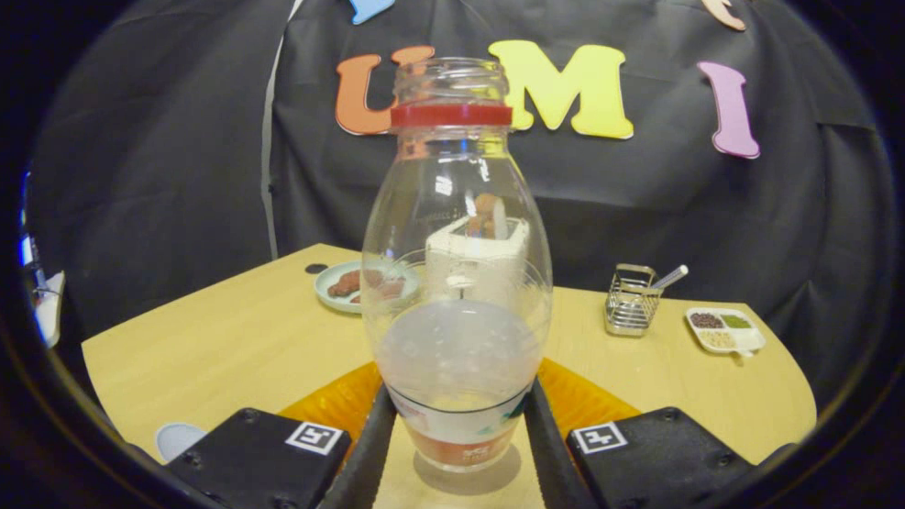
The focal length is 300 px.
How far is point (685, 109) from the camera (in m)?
0.47
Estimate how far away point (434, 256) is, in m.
0.08
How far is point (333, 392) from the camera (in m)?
0.10
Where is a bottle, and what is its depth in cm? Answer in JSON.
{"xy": [456, 263], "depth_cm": 7.6}
